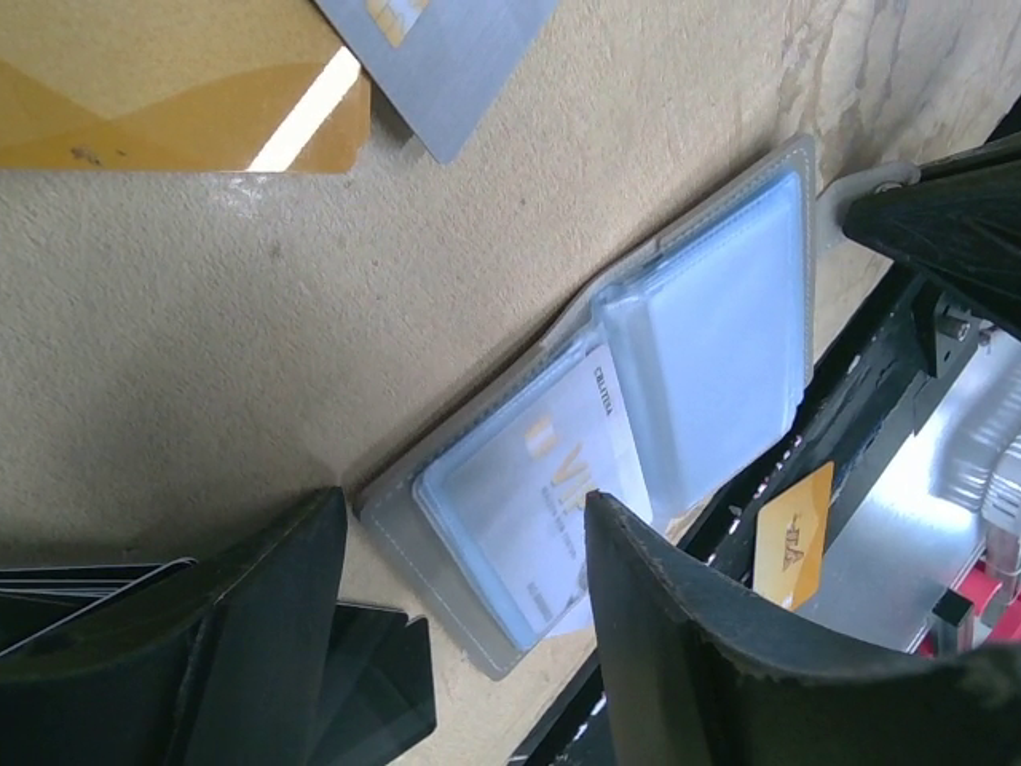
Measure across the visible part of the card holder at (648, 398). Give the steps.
True size ≈ 15.5 cm
Edge pixels: (427, 599), (812, 245)
Apparent size = sqrt((812 - 427)^2 + (599 - 245)^2) = 523 px
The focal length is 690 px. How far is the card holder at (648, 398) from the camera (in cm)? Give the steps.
Depth = focal length * true size / apparent size = 690 * 15.5 / 523 = 20.4 cm
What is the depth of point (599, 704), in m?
0.283
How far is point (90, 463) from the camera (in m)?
0.115
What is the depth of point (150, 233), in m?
0.106
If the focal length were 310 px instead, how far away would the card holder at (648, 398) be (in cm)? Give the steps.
Depth = focal length * true size / apparent size = 310 * 15.5 / 523 = 9.2 cm
